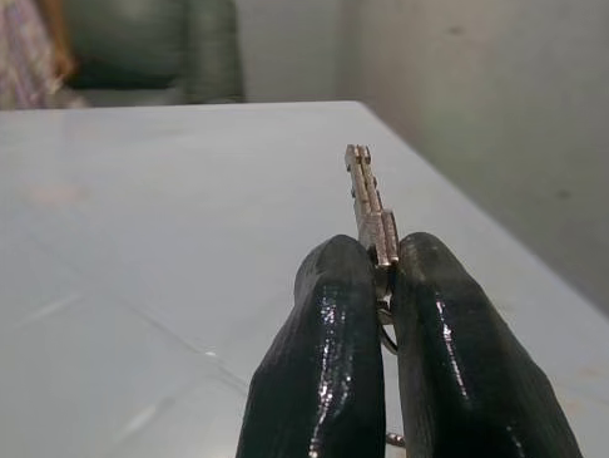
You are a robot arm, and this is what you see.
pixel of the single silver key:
(366, 206)
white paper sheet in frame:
N
